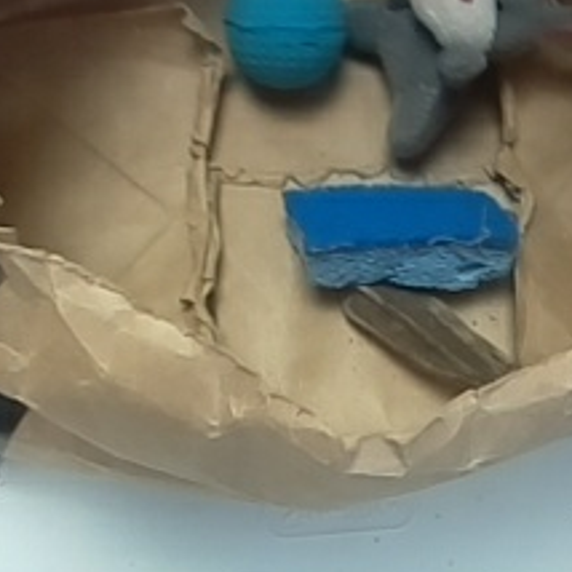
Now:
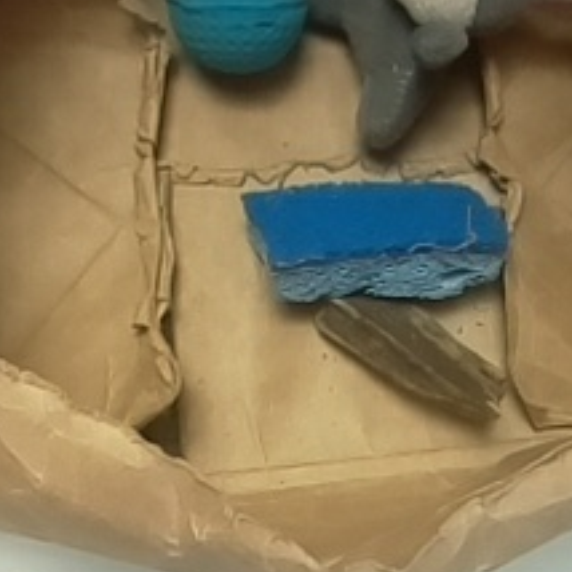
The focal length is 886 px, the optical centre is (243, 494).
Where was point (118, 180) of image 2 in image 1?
[174, 177]
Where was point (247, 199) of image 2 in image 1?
[287, 196]
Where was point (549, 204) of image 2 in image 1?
[558, 213]
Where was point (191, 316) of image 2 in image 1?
[232, 299]
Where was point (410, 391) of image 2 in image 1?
[426, 373]
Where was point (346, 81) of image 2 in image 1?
[378, 100]
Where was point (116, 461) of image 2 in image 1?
[170, 351]
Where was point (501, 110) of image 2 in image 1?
[516, 129]
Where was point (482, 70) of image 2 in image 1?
[500, 93]
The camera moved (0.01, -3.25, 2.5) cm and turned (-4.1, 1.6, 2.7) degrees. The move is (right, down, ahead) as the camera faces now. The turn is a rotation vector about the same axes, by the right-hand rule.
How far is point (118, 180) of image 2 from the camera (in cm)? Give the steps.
Same point in image 1: (174, 177)
Lens distortion: small
With the camera's turn undone = (174, 177) rotated by (4.1, -1.6, -2.7) degrees = (130, 107)
Parallax in y = 107 - 180 = -73 px
Pixels from centre = 107 - 494 = -387 px
Depth = (focal length * move down - pixels from centre * move ahead) / parallax = (886 * (-3.25) - (-387) * 2.5) / (-73) = (-2879.5 - (-967.5)) / (-73) = -1912 / (-73) = 26.2 cm
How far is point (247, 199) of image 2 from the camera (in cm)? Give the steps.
Same point in image 1: (287, 196)
Lens distortion: small
With the camera's turn undone = (287, 196) rotated by (4.1, -1.6, -2.7) degrees = (247, 123)
Parallax in y = 123 - 199 = -76 px
Pixels from centre = 123 - 494 = -371 px
Depth = (focal length * move down - pixels from centre * move ahead) / parallax = (886 * (-3.25) - (-371) * 2.5) / (-76) = (-2879.5 - (-927.5)) / (-76) = -1952 / (-76) = 25.7 cm
